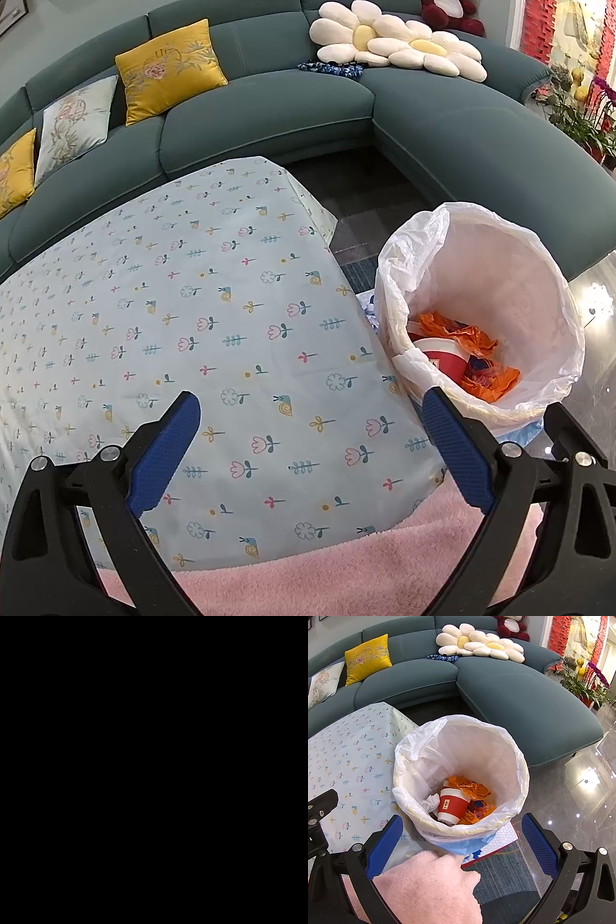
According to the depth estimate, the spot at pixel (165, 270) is 339 millimetres from the camera.
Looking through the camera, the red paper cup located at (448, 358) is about 360 millimetres away.
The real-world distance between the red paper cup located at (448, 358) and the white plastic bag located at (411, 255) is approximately 172 millimetres.
